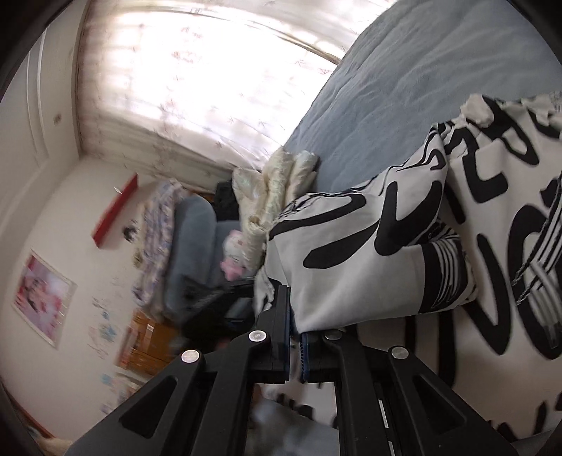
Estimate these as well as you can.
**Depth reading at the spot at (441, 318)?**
0.153 meters.

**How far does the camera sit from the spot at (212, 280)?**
1.255 meters.

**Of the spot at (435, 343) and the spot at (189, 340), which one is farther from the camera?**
The spot at (189, 340).

